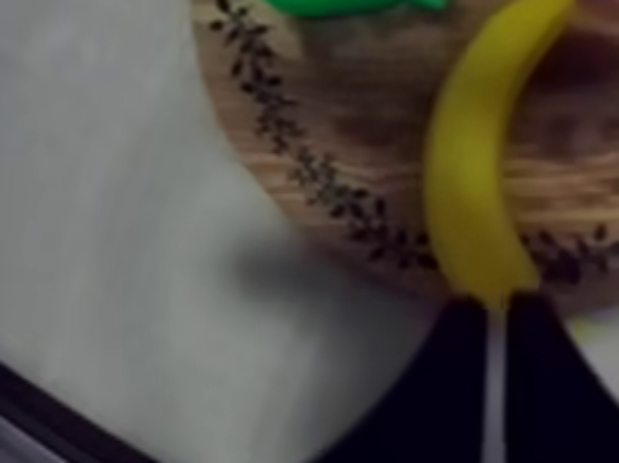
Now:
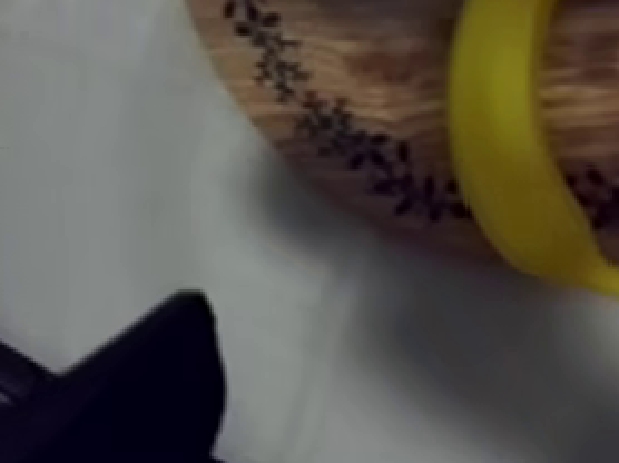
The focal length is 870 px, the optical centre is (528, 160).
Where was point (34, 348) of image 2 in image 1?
[15, 360]
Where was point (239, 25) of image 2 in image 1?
[244, 83]
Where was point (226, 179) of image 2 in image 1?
[217, 219]
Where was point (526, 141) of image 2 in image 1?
[490, 201]
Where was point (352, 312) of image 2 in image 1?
[322, 347]
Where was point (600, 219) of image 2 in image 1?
[548, 275]
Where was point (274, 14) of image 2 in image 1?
[277, 76]
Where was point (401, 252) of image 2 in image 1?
[370, 296]
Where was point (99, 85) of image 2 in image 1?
[108, 124]
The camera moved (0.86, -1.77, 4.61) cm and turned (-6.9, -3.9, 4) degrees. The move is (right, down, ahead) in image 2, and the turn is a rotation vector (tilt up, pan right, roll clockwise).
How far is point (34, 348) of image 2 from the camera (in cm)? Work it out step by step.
Same point in image 1: (15, 360)
Lens distortion: too large to triangulate
Depth by eye ≈ 34.5 cm
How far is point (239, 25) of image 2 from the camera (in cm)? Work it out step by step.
Same point in image 1: (244, 83)
Lens distortion: too large to triangulate
Depth by eye ≈ 31.7 cm
